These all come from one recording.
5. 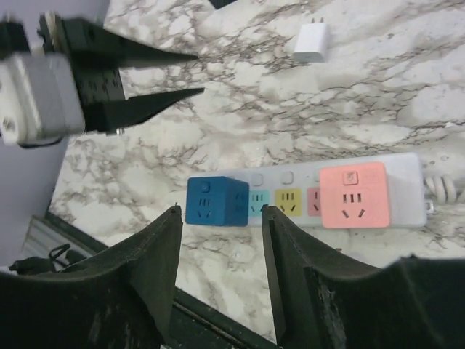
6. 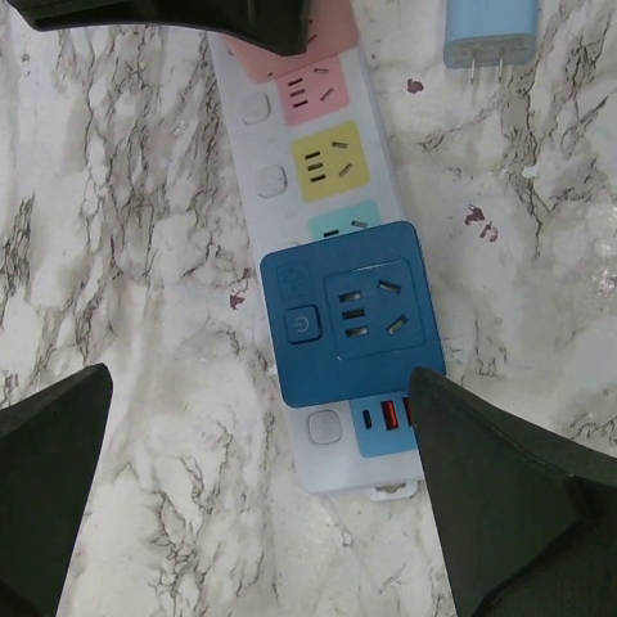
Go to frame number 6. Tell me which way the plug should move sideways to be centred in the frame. left
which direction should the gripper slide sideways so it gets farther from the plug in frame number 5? left
